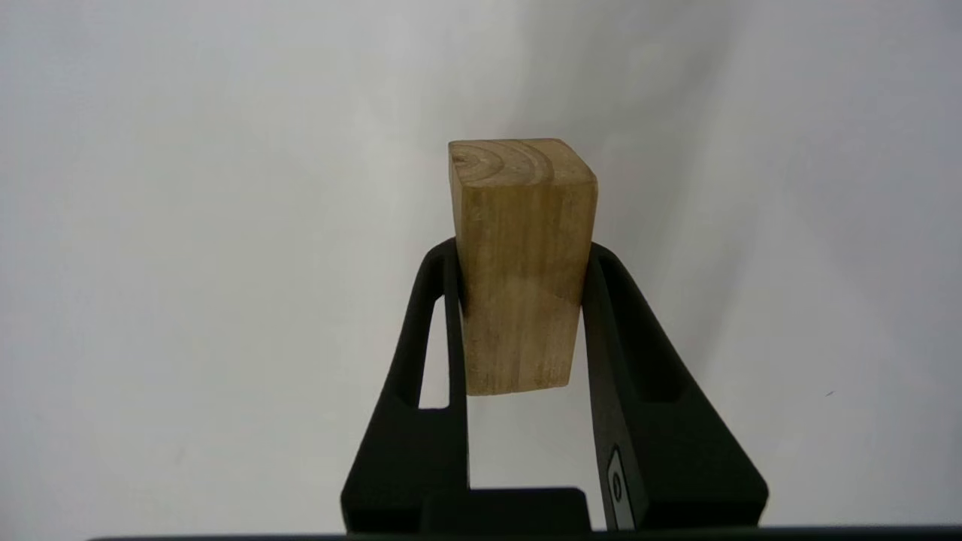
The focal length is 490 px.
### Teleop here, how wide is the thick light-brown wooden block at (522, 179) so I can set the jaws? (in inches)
1.1

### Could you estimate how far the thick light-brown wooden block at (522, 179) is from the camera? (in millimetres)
99

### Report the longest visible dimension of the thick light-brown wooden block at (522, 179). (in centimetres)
6.2

